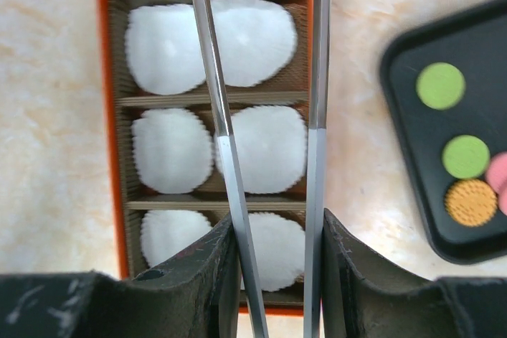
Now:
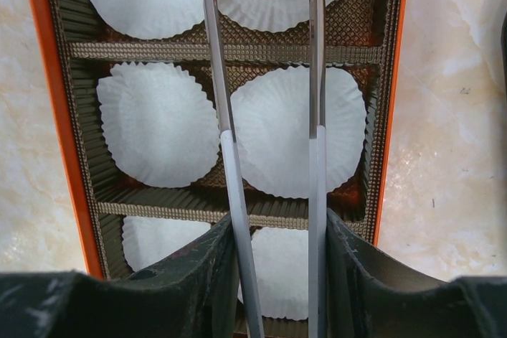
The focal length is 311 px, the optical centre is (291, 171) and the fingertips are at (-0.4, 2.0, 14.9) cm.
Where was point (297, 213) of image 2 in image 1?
[266, 200]
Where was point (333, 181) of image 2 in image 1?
[290, 181]
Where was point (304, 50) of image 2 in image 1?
[264, 95]
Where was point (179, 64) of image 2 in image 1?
[187, 108]
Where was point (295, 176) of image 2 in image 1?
[265, 179]
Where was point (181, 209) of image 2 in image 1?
[186, 202]
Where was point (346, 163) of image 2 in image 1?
[297, 168]
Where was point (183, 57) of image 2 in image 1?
[190, 102]
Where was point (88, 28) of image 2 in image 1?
[129, 89]
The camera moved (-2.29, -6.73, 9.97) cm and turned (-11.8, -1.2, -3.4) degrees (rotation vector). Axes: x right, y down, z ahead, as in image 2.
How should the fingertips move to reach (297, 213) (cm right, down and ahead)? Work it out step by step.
Same point in image 1: (266, 200)
Lens distortion: small
Corrected for the turn = (266, 200) rotated by (11.8, 1.2, 3.4) degrees = (273, 134)
Parallax in y = 134 - 213 = -79 px
Pixels from centre = 134 - 171 = -37 px
Depth = (focal length * move down - pixels from centre * move ahead) / parallax = (311 * (-6.73) - (-37) * 9.97) / (-79) = (-2093.03 - (-368.89)) / (-79) = -1724.14 / (-79) = 21.8 cm
Right of the camera = (x - centre x) * depth / focal length = (297 - 291) * 21.8 / 311 = 0.4 cm
Down from the camera = (y - centre y) * depth / focal length = (213 - 171) * 21.8 / 311 = 2.9 cm
From the fingertips = (right, down, depth) - fingertips = (0.4, 2.9, 21.8) - (-0.4, 2.0, 14.9) = (0.8, 0.9, 6.9) cm
Between the fingers? no
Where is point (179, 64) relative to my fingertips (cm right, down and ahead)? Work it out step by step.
Same point in image 1: (187, 108)
Lens distortion: small
Corrected for the turn = (187, 108) rotated by (11.8, 1.2, 3.4) degrees = (193, 32)
Parallax in y = 32 - 64 = -32 px
Pixels from centre = 32 - 171 = -139 px
Depth = (focal length * move down - pixels from centre * move ahead) / parallax = (311 * (-6.73) - (-139) * 9.97) / (-32) = (-2093.03 - (-1385.83)) / (-32) = -707.2 / (-32) = 22.1 cm
Right of the camera = (x - centre x) * depth / focal length = (179 - 291) * 22.1 / 311 = -8.0 cm
Down from the camera = (y - centre y) * depth / focal length = (64 - 171) * 22.1 / 311 = -7.6 cm
From the fingertips = (right, down, depth) - fingertips = (-8.0, -7.6, 22.1) - (-0.4, 2.0, 14.9) = (-7.6, -9.6, 7.2) cm
Between the fingers? no
